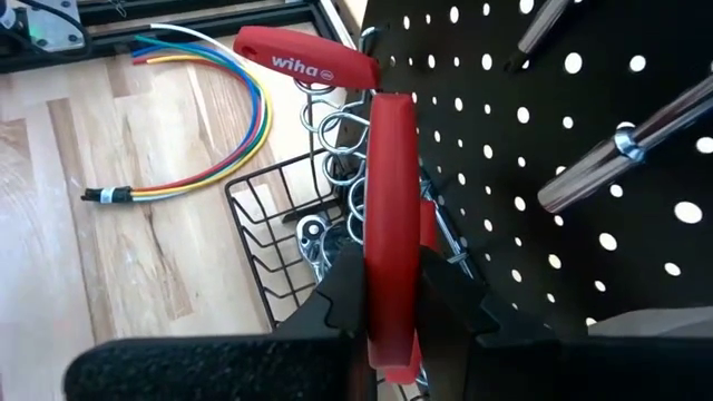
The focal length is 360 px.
**Question:** Is the red tool handle at [295, 54]'s width bigger than 40 mm? Reply YES or NO.
**Answer:** NO

**Question:** Of the peg board and the red tool handle at [295, 54], which lies nearer to the camera? Tell me briefly.
**Answer:** Closer: the peg board

**Question:** I need the length of the red tool handle at [295, 54]. Measure in mm. Tell me briefly.
**Answer:** 76 mm, roughly.

**Question:** Can you measure the red tool handle at [295, 54] to the peg board at [510, 126], in mm? Tell me briefly.
**Answer:** The distance is about 109 mm.

